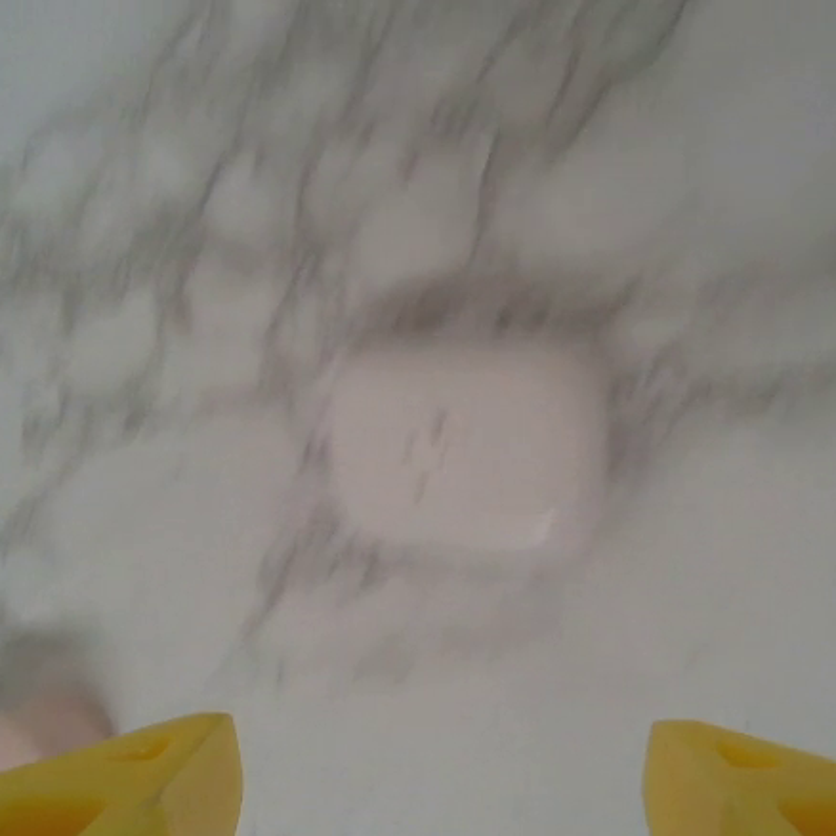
The forward offset of the small pink pebble earbud from the gripper's fingertips along the gripper's axis is 0.09 m.
Laterally, the small pink pebble earbud lies away from the gripper tips by 0.11 m to the left.
